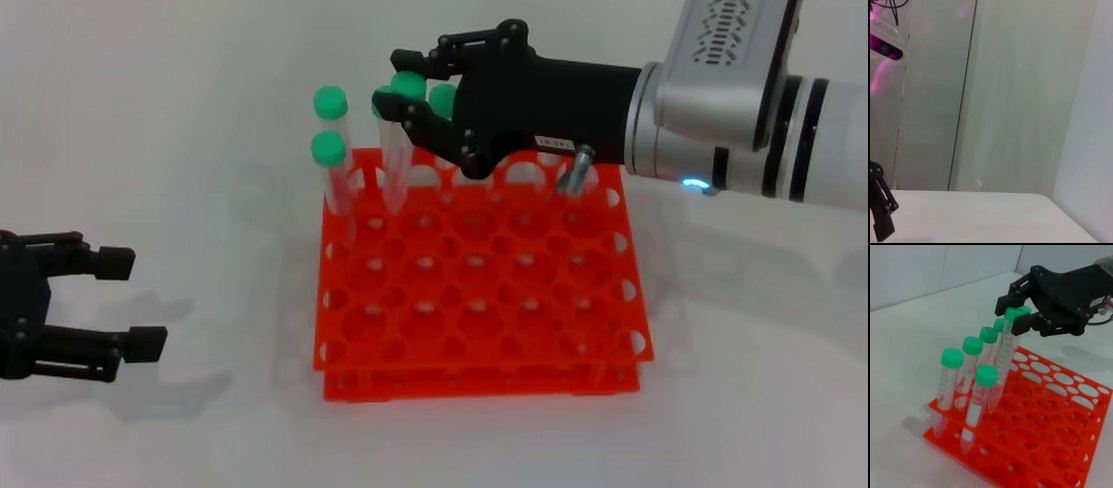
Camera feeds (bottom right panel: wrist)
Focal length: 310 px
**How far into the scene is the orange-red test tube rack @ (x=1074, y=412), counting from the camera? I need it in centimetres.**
37.9 centimetres

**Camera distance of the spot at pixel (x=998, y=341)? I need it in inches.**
13.8 inches

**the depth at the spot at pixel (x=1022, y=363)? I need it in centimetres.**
44.9 centimetres

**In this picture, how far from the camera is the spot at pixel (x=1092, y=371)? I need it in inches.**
22.1 inches

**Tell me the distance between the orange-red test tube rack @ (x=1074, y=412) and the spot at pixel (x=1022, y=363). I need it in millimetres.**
108 millimetres

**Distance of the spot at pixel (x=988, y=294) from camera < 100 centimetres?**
Yes

